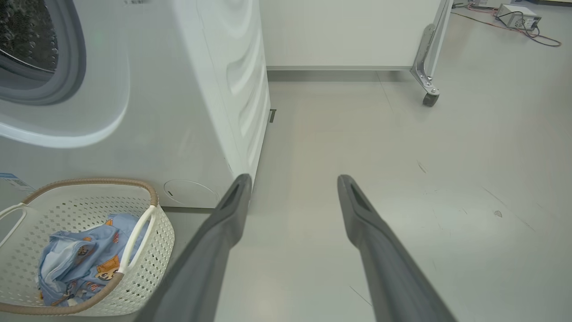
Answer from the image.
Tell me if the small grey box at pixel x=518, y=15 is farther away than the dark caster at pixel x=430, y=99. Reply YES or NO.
YES
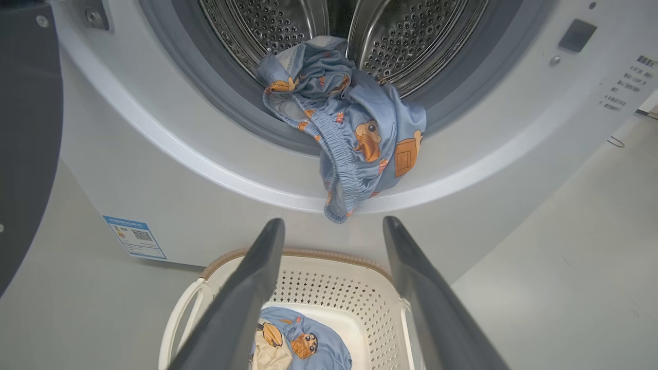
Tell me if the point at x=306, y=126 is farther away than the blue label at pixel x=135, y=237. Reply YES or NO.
NO
